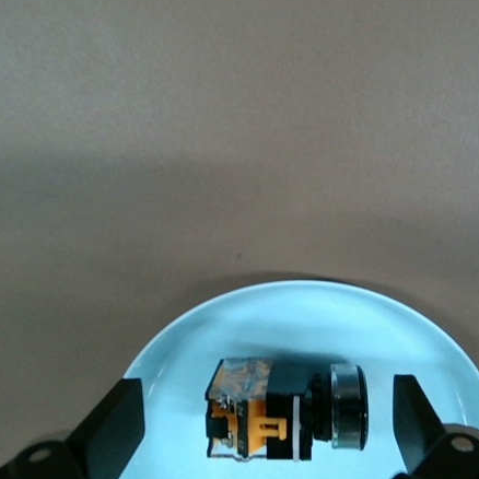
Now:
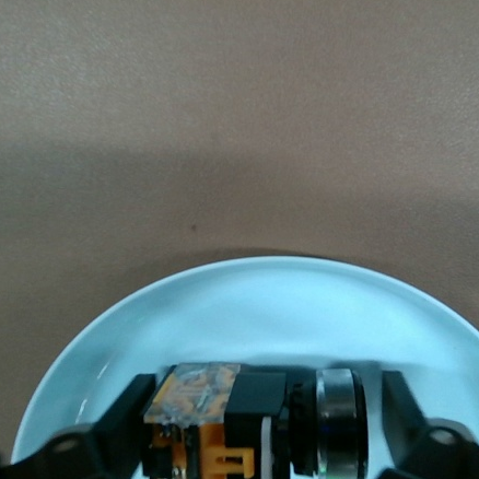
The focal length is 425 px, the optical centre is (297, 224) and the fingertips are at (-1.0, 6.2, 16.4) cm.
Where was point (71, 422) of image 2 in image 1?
[143, 400]
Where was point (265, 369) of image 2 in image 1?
[290, 362]
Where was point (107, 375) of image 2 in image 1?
[169, 368]
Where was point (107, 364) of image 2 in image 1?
[169, 360]
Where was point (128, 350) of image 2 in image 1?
[185, 350]
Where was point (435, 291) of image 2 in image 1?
[421, 306]
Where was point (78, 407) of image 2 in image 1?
[148, 389]
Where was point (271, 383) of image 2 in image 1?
[298, 373]
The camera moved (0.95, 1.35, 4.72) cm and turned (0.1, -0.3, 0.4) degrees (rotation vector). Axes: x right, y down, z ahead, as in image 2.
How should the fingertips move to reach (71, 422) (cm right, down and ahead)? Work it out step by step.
Match in image 1: (143, 400)
Lens distortion: small
Corrected for the turn = (143, 400) rotated by (-0.1, 0.3, -0.4) degrees = (147, 402)
Shift in x = 147 - 71 = 76 px
Pixels from centre = 147 - 297 = -150 px
Depth = (focal length * move right - pixels from centre * move ahead) / shift = (425 * 0.95 - (-150) * 4.72) / 76 = (403.75 - (-708)) / 76 = 1111.75 / 76 = 14.6 cm
Right of the camera: about -7.9 cm
Down from the camera: about 6.9 cm
From the fingertips = (right, down, depth) - fingertips = (-7.9, 6.9, 14.6) - (-1.0, 6.2, 16.4) = (-6.9, 0.7, -1.8) cm
Between the fingers? no
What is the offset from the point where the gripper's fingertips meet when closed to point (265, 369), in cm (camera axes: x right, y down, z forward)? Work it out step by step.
Match in image 1: (290, 362)
Lens distortion: small
Corrected for the turn = (290, 362) rotated by (-0.1, 0.3, -0.4) degrees = (293, 363)
Shift in x = 293 - 265 = 28 px
Pixels from centre = 293 - 297 = -4 px
Depth = (focal length * move right - pixels from centre * move ahead) / shift = (425 * 0.95 - (-4) * 4.72) / 28 = (403.75 - (-18.88)) / 28 = 422.63 / 28 = 15.1 cm
Right of the camera = (x - centre x) * depth / focal length = (265 - 297) * 15.1 / 425 = -1.1 cm
Down from the camera = (y - centre y) * depth / focal length = (369 - 224) * 15.1 / 425 = 5.2 cm
From the fingertips = (right, down, depth) - fingertips = (-1.1, 5.2, 15.1) - (-1.0, 6.2, 16.4) = (-0.1, -1.0, -1.3) cm
Between the fingers? maybe
